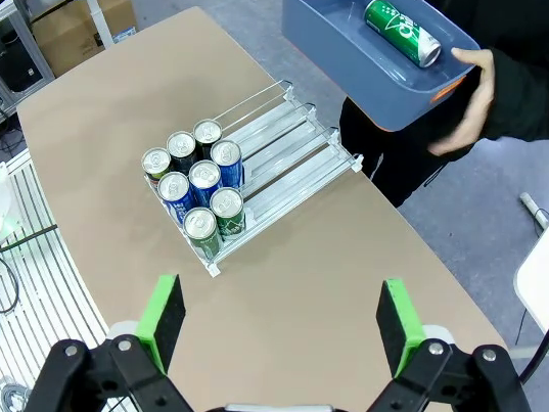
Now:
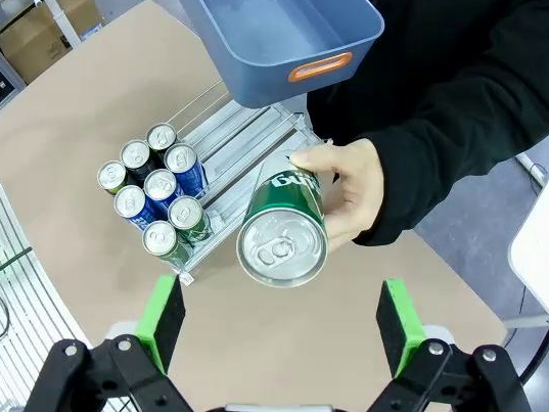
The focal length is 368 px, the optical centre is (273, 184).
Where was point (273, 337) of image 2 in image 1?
[291, 335]
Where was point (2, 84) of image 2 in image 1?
[31, 71]
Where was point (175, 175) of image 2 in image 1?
[219, 167]
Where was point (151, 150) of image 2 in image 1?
[197, 143]
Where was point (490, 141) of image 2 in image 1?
moved
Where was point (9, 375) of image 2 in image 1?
[10, 351]
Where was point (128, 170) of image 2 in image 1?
[172, 158]
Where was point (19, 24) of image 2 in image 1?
[55, 15]
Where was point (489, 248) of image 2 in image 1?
[489, 286]
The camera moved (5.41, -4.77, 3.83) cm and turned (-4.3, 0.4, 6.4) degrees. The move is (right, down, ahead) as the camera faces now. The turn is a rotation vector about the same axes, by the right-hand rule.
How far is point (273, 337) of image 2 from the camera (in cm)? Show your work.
Same point in image 1: (291, 335)
Lens distortion: too large to triangulate
Depth by eye ≈ 59.7 cm
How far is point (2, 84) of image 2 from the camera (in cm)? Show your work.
Same point in image 1: (31, 71)
Lens distortion: too large to triangulate
Depth by eye ≈ 155.3 cm
